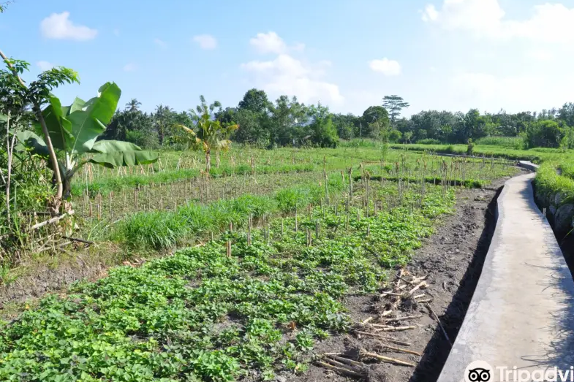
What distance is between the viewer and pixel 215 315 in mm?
4559

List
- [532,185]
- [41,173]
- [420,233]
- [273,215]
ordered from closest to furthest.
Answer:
1. [41,173]
2. [420,233]
3. [273,215]
4. [532,185]

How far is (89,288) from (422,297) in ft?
13.9

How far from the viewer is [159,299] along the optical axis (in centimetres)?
483

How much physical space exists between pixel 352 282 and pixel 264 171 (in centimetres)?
1216

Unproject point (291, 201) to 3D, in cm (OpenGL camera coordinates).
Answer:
(12, -26, -1053)

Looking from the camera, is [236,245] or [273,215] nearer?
[236,245]

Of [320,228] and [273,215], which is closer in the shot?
[320,228]

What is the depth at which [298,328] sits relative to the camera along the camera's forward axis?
441 cm

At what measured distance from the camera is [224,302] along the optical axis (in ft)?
16.1

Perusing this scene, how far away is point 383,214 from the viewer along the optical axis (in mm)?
9352

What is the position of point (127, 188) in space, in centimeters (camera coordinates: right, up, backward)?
(-506, 7, -1322)

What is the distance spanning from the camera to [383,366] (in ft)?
12.7

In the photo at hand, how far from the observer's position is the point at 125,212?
10.0 metres

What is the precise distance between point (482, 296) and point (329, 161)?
1771cm

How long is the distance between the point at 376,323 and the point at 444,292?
4.98 feet

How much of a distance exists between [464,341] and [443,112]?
6093cm

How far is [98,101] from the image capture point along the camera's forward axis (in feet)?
21.6

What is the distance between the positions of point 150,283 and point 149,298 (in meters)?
0.45

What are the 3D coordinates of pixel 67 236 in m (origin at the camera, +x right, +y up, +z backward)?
(-3.35, -0.69, -6.38)

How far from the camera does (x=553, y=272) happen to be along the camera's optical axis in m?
5.45

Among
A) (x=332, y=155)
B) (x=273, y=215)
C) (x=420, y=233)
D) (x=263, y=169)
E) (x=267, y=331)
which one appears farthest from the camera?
(x=332, y=155)

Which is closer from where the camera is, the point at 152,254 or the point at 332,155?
the point at 152,254
